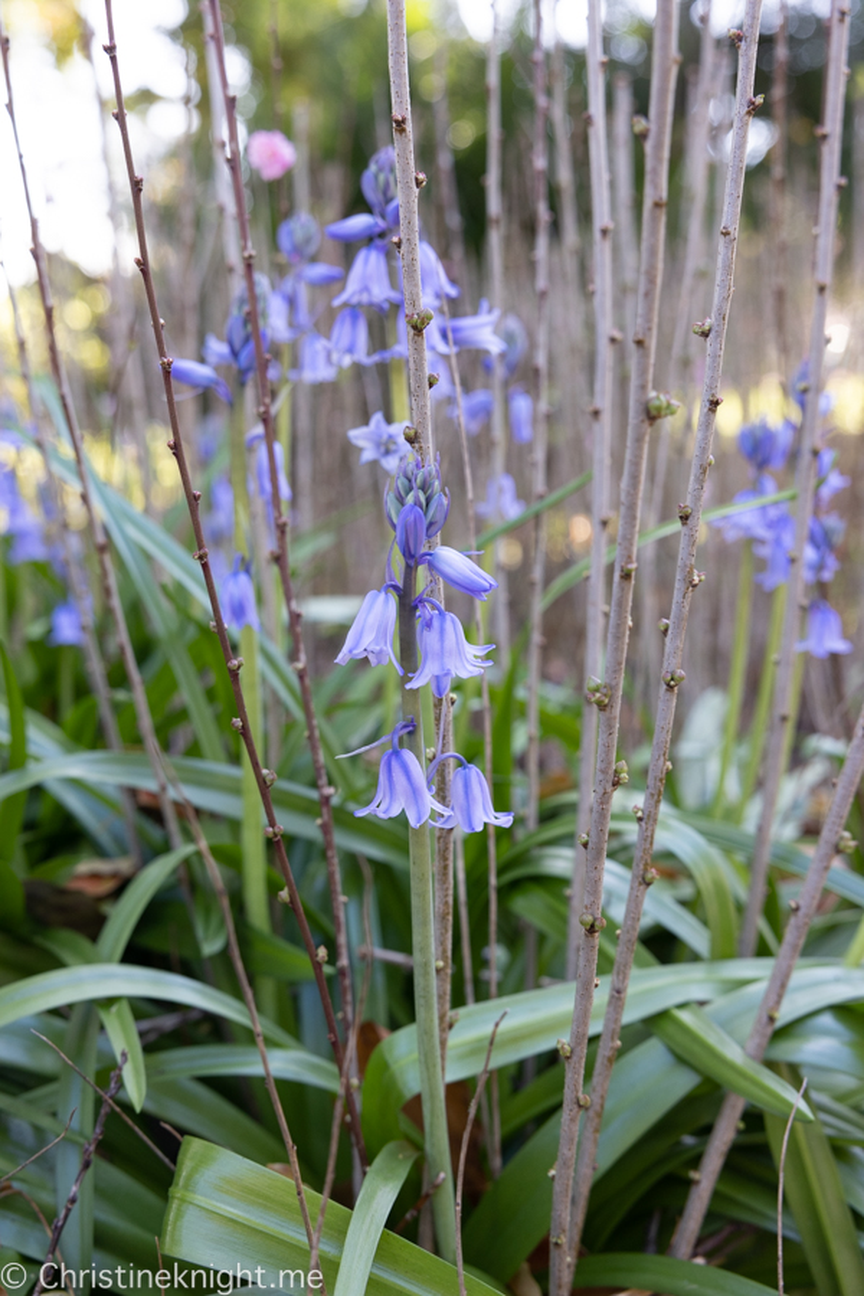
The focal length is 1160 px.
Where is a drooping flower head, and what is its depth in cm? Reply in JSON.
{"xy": [402, 785], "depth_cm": 30.9}
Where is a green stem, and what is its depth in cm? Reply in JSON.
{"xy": [428, 946], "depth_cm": 33.8}
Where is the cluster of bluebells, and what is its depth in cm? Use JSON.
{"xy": [434, 645], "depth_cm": 30.2}
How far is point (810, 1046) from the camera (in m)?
0.437
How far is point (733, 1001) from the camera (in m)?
0.452
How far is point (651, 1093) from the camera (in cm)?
42.4
